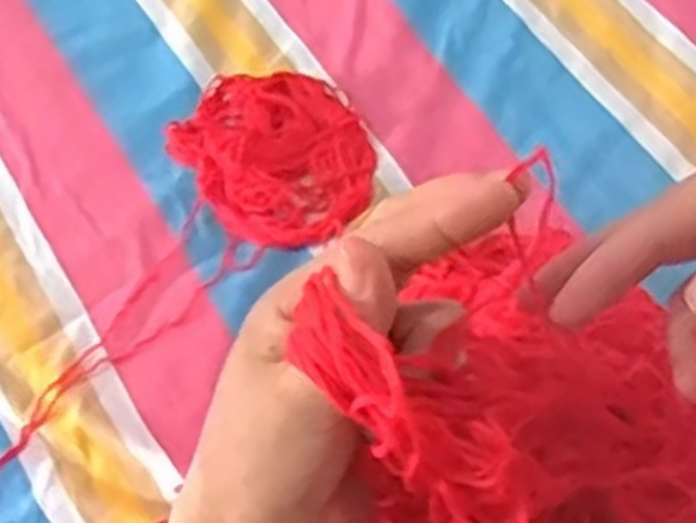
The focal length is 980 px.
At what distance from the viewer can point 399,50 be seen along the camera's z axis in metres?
0.66

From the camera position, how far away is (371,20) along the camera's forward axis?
671 millimetres

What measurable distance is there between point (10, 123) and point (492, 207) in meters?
0.47

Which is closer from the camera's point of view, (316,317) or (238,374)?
(316,317)

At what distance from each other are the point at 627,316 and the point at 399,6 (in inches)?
13.31

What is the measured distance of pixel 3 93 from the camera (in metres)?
0.68

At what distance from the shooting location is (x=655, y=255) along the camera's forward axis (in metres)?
0.29

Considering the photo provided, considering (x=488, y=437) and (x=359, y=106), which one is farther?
(x=359, y=106)

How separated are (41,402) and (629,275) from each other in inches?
15.14

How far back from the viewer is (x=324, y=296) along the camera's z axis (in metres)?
0.27

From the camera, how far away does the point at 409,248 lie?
0.29 meters

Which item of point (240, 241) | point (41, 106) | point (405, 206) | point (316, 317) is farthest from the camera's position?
point (41, 106)

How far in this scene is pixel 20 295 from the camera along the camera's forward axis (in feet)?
1.99

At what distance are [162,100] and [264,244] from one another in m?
0.14

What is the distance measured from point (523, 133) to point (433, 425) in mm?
377

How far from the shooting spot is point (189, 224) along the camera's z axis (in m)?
0.61

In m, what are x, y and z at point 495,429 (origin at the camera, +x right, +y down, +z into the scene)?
(0.043, 0.049, 0.283)

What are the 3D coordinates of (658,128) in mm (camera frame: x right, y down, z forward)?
(194, -84, 598)

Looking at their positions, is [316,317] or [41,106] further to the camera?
[41,106]

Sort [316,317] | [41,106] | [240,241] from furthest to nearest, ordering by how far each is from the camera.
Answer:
[41,106], [240,241], [316,317]

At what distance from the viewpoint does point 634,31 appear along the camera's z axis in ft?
2.09

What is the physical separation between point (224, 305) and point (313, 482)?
29.9cm

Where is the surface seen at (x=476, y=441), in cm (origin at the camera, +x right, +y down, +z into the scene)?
(3.8, 5.3, 28.4)
